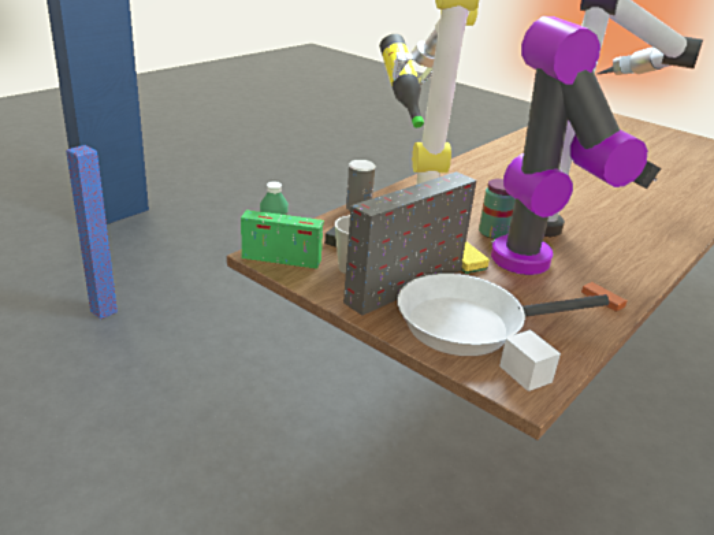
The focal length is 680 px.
Question: What's the camera depth reading for the surface at (x=605, y=21) in metres? Roughly is fine.
Answer: 1.5 m

Question: i need the depth for the surface at (x=305, y=498)
In metres, please. Roughly is fine.
Answer: 2.0 m

Question: distance from the box at pixel (x=406, y=238) to the bottle at pixel (x=405, y=78) in metres? Roughly is fine.
Answer: 0.7 m

Question: 3.1 m: is the jar at pixel (x=495, y=211) farther than that from the camera?
Answer: No

Question: Which has the larger distance to the camera, the box at pixel (x=406, y=238) or the bottle at pixel (x=405, y=78)?
Answer: The bottle

